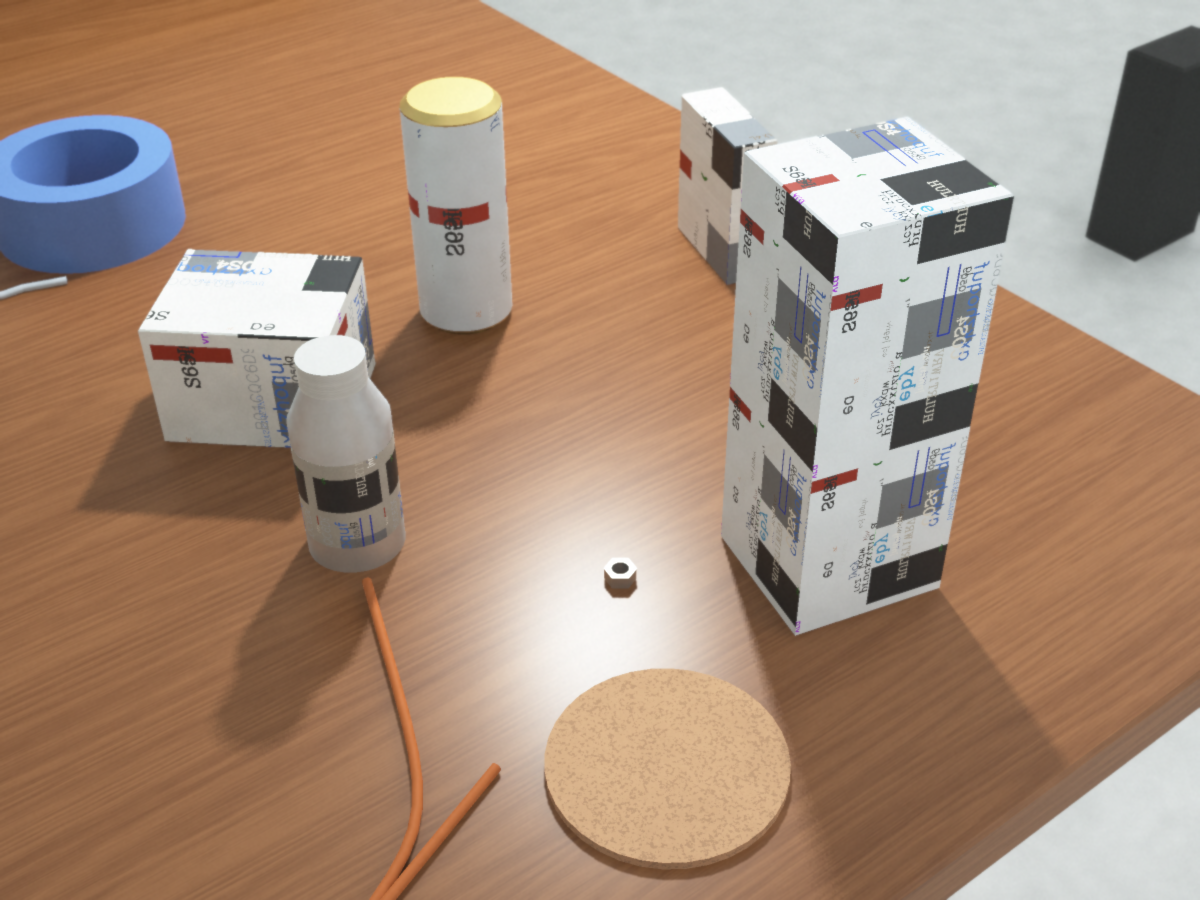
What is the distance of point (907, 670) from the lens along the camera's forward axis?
2.033 feet

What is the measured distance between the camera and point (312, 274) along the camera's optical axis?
0.742 m

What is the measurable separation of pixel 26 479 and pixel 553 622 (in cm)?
28.3

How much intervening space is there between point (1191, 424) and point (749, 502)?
0.265 meters

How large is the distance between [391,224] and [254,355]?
23.6cm

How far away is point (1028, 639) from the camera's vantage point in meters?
0.633

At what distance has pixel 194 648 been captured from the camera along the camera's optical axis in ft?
2.075

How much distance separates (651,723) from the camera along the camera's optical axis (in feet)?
1.944

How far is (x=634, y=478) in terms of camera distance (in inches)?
28.39

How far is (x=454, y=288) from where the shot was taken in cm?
79.8

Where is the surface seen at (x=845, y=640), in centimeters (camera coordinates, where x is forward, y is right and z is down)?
(63.4, 10.7, 8.3)

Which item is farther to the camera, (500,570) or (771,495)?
(500,570)

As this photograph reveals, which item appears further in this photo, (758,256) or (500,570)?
(500,570)

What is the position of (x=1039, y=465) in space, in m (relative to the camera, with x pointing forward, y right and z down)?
(0.727, 0.219, 0.008)

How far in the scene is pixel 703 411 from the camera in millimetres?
764

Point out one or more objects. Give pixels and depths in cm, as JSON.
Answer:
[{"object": "can", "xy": [458, 203], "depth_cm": 76.5}, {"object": "box", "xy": [715, 174], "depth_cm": 83.8}]

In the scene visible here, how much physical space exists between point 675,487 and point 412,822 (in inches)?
9.06

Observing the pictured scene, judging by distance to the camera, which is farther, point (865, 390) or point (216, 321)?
point (216, 321)
